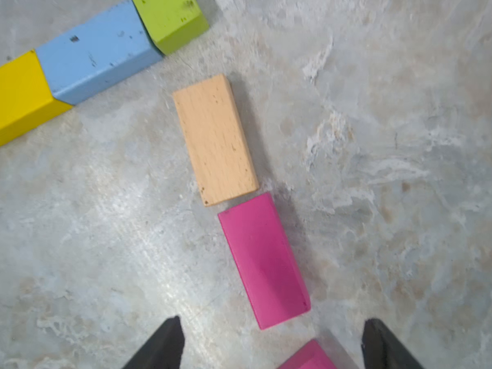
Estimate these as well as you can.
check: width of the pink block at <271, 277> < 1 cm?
No.

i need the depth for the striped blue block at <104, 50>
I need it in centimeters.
14.8 cm.

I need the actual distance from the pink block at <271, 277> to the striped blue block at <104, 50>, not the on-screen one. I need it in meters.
0.143 m.

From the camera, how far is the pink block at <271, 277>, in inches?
5.6 in.

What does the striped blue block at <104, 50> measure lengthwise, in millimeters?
60 mm.

